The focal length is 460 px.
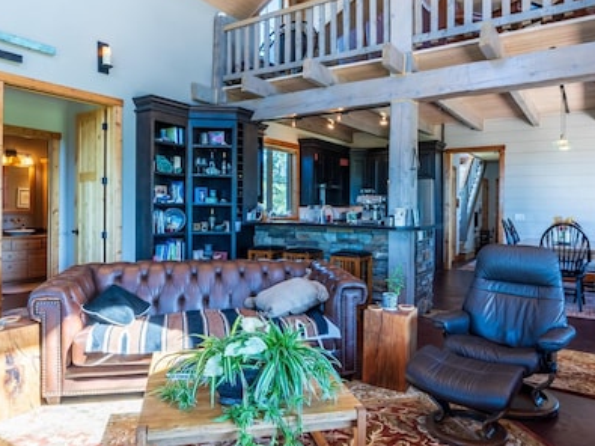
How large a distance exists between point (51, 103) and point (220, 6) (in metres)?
2.60

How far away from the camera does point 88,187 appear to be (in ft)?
17.8

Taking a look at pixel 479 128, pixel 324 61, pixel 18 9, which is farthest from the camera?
pixel 479 128

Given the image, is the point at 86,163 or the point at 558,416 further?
the point at 86,163

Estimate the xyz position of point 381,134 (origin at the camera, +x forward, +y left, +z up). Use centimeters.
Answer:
(837, -152, 162)

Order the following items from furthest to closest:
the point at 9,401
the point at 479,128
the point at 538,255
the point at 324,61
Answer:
the point at 479,128, the point at 324,61, the point at 538,255, the point at 9,401

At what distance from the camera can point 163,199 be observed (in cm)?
524

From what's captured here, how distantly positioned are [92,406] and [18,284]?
4.61 meters

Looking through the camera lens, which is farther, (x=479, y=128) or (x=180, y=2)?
(x=479, y=128)

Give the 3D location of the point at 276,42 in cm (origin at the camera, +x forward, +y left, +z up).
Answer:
(574, 28, 229)

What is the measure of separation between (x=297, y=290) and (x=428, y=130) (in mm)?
5778

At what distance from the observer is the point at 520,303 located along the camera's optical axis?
3.05 m

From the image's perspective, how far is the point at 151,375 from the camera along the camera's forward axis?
216 cm

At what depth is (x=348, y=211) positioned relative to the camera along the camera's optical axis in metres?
7.01

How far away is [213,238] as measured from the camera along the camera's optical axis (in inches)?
226

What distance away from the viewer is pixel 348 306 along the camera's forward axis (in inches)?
126

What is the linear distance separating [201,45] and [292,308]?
428 cm

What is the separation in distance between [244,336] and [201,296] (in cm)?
167

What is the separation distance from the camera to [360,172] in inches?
384

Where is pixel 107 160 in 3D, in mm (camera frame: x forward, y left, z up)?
(5085, 2162, 712)

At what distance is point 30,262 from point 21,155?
184 centimetres

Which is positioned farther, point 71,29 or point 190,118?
point 190,118

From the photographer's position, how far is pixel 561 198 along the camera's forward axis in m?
7.71
